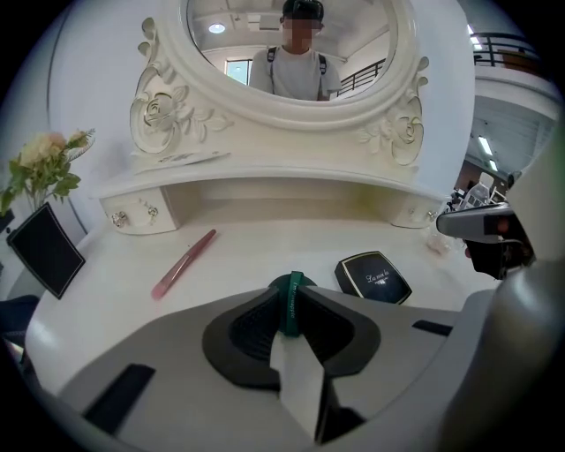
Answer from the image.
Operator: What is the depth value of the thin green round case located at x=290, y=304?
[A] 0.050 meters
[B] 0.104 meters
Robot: [B] 0.104 meters
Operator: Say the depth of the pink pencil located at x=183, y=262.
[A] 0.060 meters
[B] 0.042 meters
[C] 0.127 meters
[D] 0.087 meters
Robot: [C] 0.127 meters
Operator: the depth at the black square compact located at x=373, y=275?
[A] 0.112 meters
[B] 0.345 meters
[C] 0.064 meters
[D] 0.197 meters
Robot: [A] 0.112 meters
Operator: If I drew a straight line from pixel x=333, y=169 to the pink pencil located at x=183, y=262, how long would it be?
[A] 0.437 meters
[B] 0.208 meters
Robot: [B] 0.208 meters
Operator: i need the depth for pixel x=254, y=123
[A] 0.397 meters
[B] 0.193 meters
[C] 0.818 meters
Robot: [B] 0.193 meters
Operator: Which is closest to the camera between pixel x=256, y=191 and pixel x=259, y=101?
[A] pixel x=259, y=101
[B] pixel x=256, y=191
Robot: [A] pixel x=259, y=101
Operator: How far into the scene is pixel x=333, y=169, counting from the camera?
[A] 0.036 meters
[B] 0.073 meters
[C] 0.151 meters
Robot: [C] 0.151 meters
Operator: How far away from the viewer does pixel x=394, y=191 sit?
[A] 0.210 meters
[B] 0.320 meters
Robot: [A] 0.210 meters
